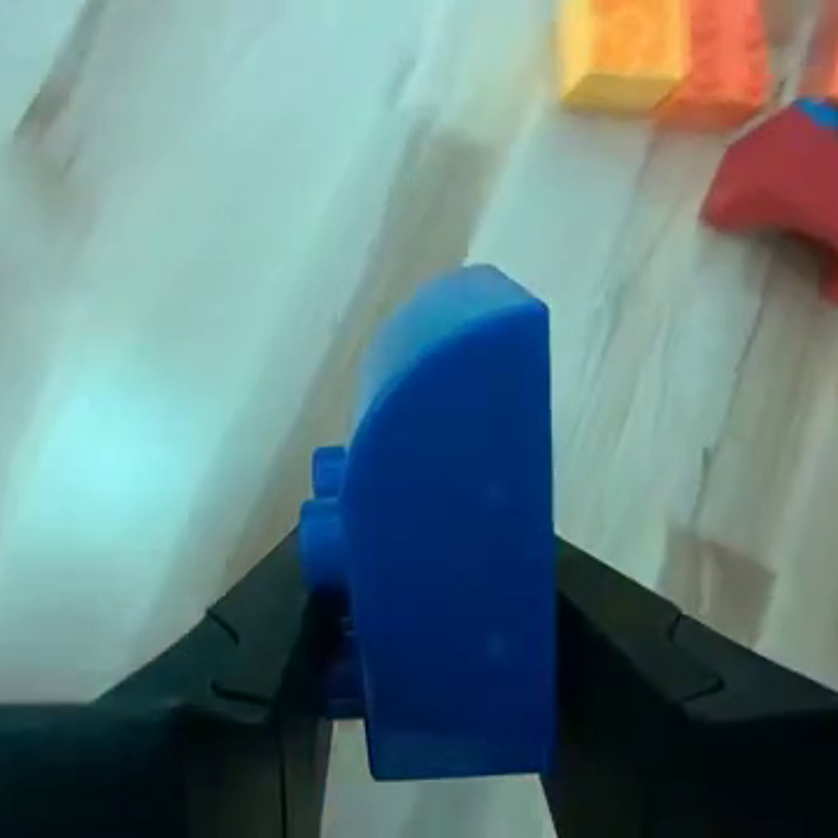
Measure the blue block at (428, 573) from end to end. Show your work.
Real size ≈ 5.3 cm
Endpoints: (420, 291), (434, 775)
Size in pixels = √((434 − 420)² + (775 − 291)²) = 484 px
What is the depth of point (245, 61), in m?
0.22
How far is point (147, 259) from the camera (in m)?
0.21
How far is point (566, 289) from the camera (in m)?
0.23
